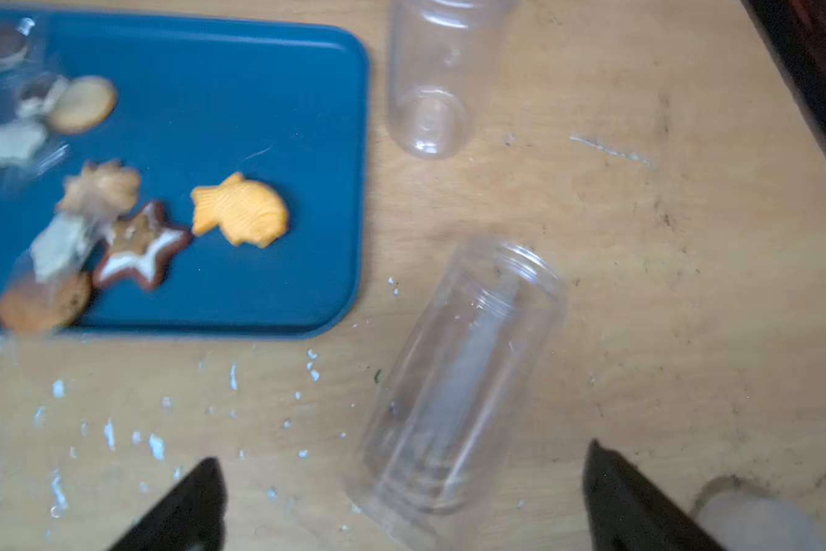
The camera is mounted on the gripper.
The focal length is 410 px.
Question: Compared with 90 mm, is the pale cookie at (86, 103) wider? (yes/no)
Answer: no

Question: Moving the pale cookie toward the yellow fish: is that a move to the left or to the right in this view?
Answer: right

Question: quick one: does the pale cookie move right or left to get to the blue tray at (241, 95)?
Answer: right

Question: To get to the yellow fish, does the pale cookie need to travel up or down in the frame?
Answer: down

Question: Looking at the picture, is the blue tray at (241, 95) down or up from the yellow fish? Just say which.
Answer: up

